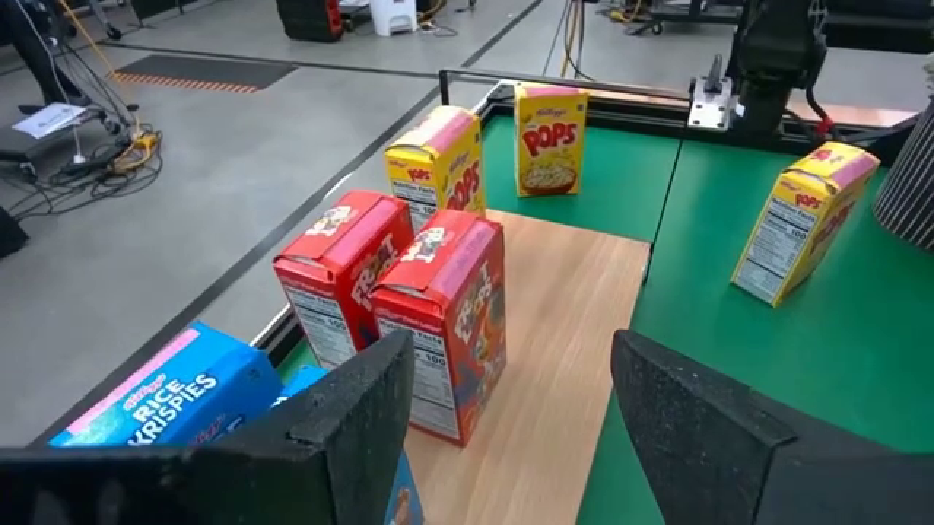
Operator: Align with the yellow carton located at (819, 188): left or right?
Robot: right
Operator: Align with the blue cereal box located at (206, 385): left or right?
Robot: left
Operator: How far forward, along the gripper's axis, is the blue cereal box located at (206, 385) from the tips of the jaws?
Robot: 6.0 centimeters
Operator: In the wrist cam view, is the blue cereal box located at (206, 385) up or down from where the gripper points, and by how much?
Robot: 5.1 centimeters down
Operator: What is the depth gap between the gripper fingertips and the yellow carton located at (819, 188), along the approach direction only?
Robot: 24.4 centimeters
